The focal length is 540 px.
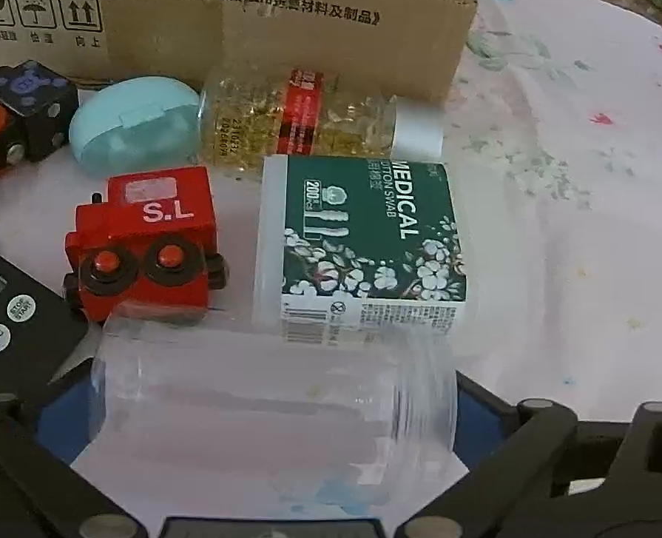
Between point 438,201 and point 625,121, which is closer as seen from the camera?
point 438,201

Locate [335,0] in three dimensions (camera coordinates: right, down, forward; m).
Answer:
(0.003, -0.101, 0.191)

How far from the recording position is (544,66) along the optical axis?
12.35 inches

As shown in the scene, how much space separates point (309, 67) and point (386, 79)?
0.106ft

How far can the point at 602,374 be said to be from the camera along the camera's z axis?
0.20 metres

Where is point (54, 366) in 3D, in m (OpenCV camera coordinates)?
(-0.087, 0.032, 0.158)

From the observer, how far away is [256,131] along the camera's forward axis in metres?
0.20

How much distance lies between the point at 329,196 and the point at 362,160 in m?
0.02

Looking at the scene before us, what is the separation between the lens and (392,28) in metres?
0.20

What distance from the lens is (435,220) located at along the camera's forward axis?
0.565 ft

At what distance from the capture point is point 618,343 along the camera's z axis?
20.9 centimetres

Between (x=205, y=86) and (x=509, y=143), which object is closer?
(x=205, y=86)

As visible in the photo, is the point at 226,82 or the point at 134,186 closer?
the point at 134,186

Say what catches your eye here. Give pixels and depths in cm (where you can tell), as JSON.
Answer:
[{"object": "swab box", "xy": [365, 246], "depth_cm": 16.3}, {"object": "clear jar", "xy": [277, 401]}, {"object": "blue oval case", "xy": [136, 135], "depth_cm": 20.3}, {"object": "black toy block", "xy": [25, 112], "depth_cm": 19.0}, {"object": "open cardboard box", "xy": [217, 9], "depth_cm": 19.8}]

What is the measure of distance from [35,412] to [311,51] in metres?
0.17

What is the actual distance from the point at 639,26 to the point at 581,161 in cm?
23.6

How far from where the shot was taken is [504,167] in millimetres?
253

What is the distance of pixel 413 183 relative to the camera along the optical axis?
0.590 feet
